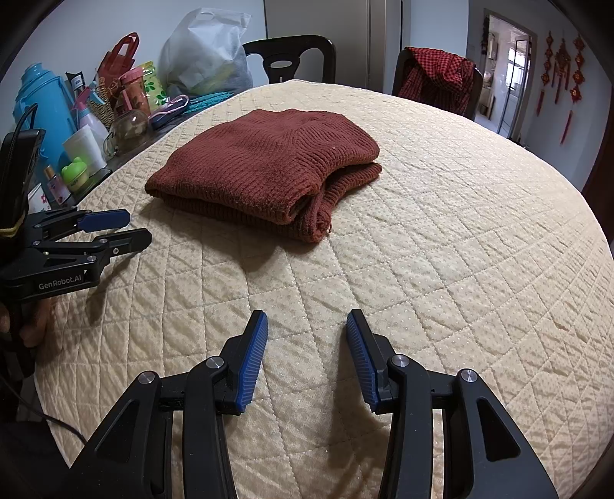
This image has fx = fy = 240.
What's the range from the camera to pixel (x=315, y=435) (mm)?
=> ~84 millimetres
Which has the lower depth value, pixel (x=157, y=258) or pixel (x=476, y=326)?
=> pixel (x=476, y=326)
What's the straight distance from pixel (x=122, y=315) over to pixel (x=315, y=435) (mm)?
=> ~142 millimetres
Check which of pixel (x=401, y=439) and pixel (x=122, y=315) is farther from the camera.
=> pixel (x=122, y=315)
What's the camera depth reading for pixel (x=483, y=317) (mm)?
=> ~112 millimetres
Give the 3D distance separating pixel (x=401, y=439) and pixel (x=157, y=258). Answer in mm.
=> ~182 millimetres
